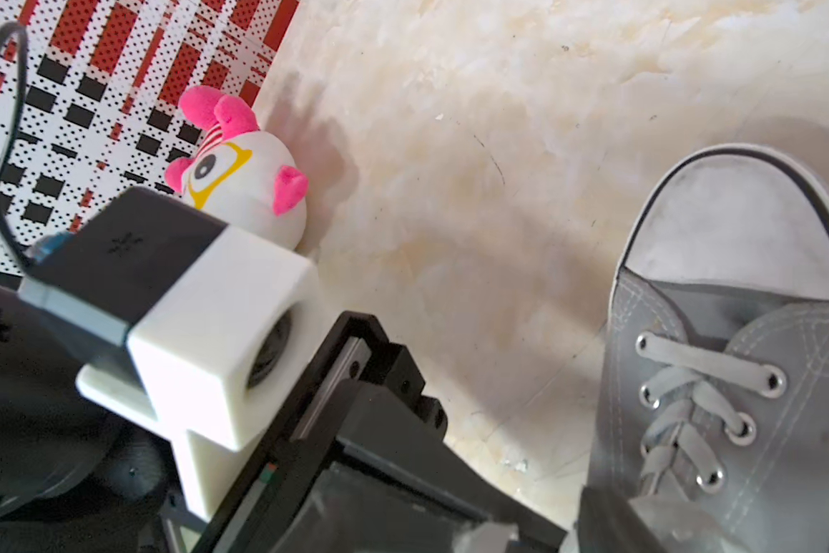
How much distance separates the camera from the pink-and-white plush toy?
roughly 36.5 centimeters

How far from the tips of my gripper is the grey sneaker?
roughly 10.8 centimeters

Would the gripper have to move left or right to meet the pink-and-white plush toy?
left

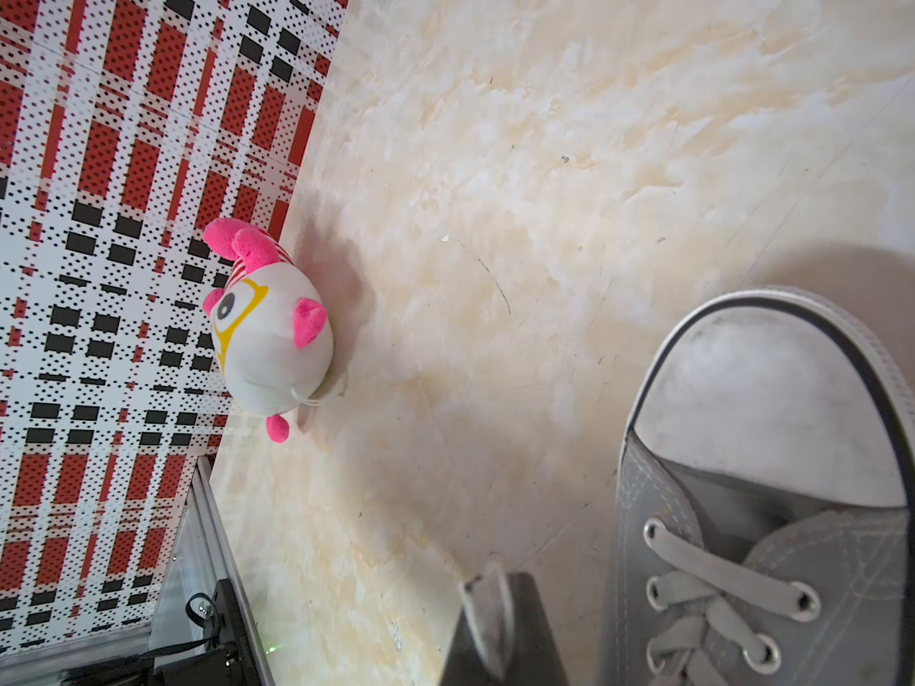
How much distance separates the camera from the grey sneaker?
roughly 11.0 centimeters

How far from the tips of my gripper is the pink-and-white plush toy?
roughly 29.5 centimeters

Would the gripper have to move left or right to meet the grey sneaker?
right

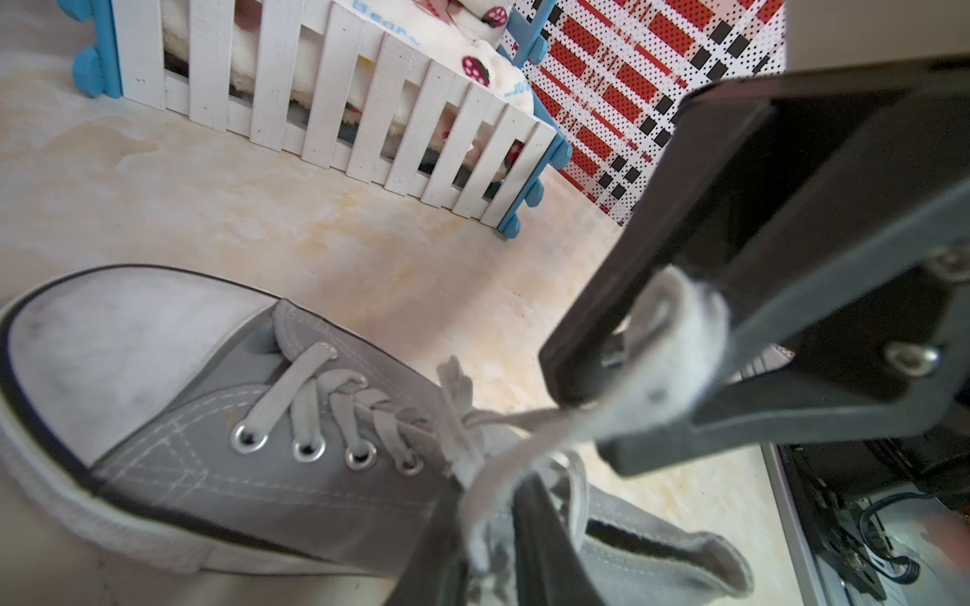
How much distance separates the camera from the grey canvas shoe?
roughly 9.8 centimeters

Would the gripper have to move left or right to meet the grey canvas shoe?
left

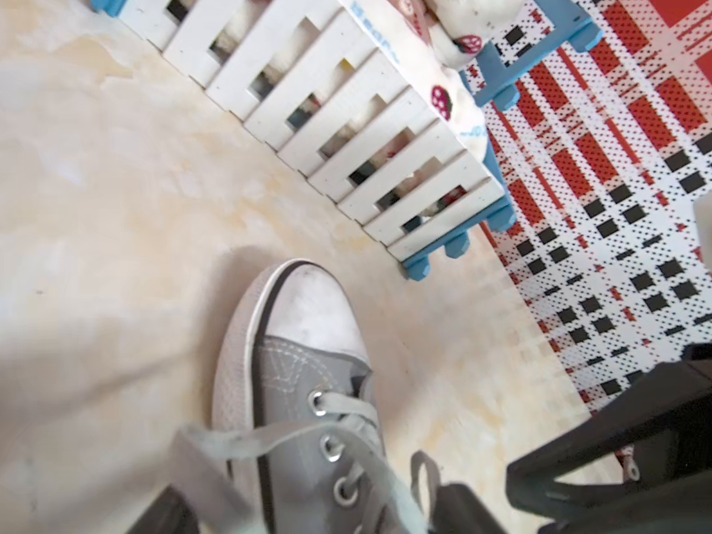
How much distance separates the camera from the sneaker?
roughly 14.9 centimeters

